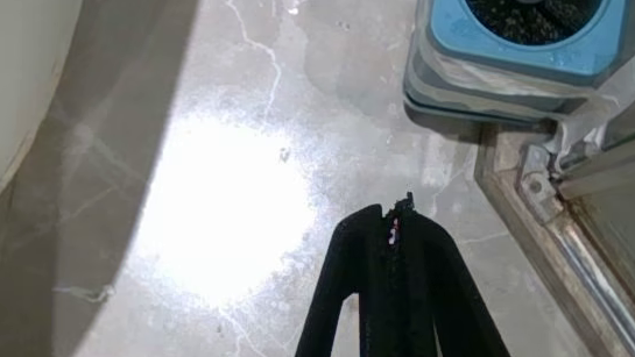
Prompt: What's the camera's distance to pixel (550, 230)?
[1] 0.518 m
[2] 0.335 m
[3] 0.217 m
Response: [1] 0.518 m

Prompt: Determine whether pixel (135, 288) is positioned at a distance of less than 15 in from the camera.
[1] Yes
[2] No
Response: [2] No

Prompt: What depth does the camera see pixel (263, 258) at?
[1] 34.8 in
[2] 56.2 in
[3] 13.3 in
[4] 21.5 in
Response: [4] 21.5 in

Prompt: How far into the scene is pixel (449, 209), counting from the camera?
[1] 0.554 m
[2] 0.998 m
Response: [1] 0.554 m

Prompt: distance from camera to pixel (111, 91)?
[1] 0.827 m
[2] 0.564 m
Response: [2] 0.564 m

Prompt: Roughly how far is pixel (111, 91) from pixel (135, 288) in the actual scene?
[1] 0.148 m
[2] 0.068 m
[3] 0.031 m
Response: [1] 0.148 m

